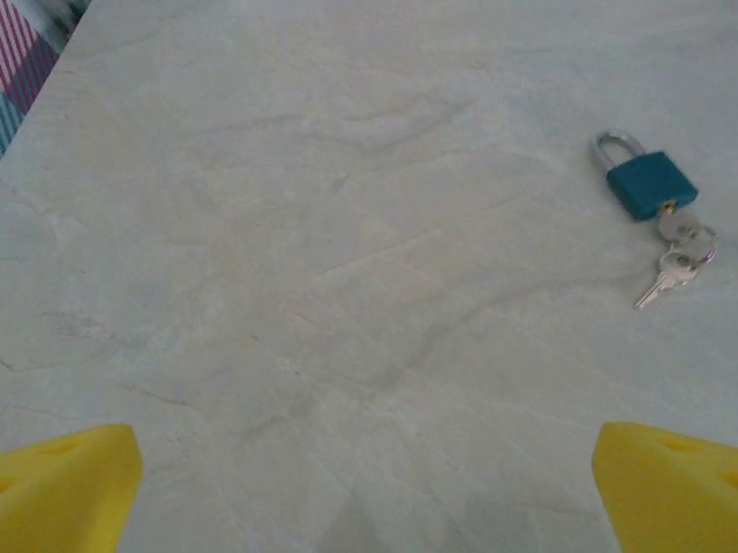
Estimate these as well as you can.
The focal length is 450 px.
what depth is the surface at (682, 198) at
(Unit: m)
Roughly 0.179 m
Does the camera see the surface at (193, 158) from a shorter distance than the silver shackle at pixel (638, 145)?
No
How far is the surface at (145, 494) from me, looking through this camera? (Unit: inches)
Roughly 7.2 in
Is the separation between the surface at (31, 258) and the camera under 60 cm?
Yes
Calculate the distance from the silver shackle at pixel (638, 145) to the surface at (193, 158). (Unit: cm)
Roughly 24.0 cm
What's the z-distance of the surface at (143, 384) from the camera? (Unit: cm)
Roughly 20.8 cm
